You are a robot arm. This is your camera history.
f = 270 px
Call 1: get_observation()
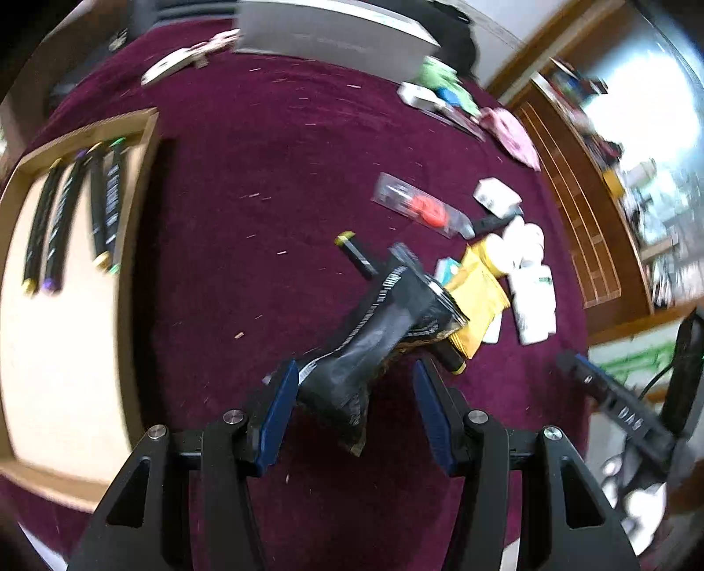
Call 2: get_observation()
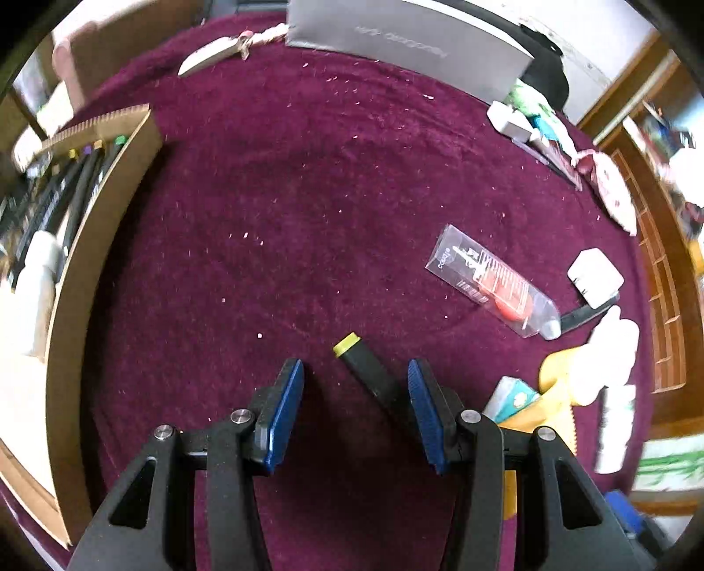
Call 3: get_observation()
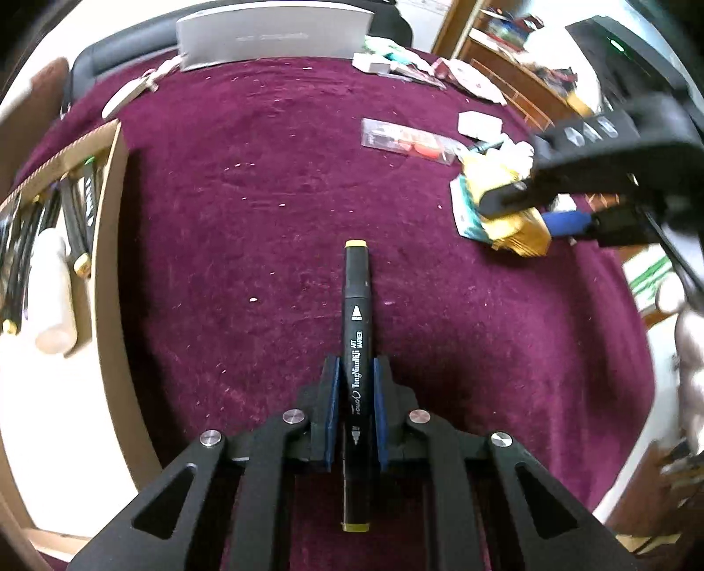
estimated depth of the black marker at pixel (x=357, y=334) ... 0.121 meters
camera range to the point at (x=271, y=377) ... 0.120 meters
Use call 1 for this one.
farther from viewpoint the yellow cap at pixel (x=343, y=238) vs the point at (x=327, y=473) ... the yellow cap at pixel (x=343, y=238)
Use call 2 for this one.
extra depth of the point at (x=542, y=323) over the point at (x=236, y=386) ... 0.029 meters
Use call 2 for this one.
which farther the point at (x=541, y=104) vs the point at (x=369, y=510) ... the point at (x=541, y=104)
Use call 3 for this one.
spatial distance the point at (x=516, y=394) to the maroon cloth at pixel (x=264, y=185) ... 0.219 meters
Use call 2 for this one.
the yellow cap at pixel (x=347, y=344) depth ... 0.123 meters
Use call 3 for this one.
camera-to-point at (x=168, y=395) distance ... 0.103 meters
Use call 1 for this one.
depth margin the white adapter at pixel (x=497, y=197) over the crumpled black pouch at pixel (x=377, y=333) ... 0.117 meters
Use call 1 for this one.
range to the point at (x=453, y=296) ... 0.180 meters
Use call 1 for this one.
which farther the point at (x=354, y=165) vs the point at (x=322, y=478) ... the point at (x=354, y=165)
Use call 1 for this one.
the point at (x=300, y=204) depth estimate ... 0.206 meters
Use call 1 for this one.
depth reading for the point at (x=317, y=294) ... 0.190 meters
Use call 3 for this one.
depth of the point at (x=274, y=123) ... 0.198 meters
